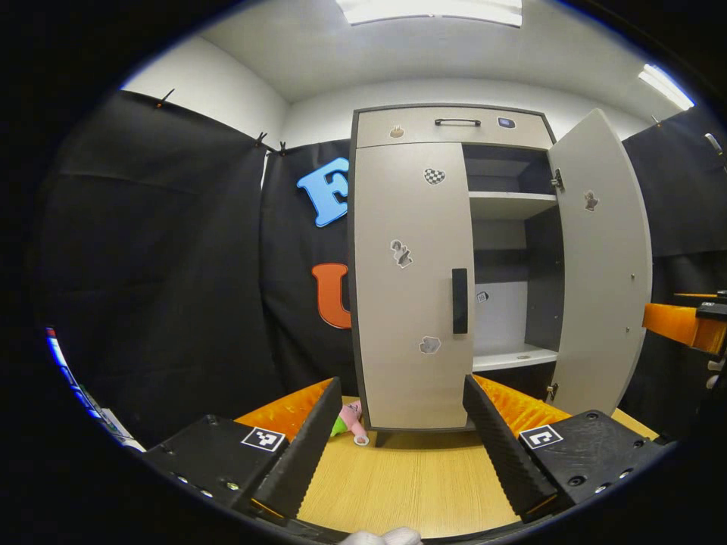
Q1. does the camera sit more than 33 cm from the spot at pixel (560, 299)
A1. yes

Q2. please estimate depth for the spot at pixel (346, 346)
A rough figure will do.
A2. 101 cm

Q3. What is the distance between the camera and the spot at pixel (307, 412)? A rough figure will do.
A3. 10 cm

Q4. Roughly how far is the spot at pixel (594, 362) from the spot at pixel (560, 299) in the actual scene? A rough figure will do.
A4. 22 cm

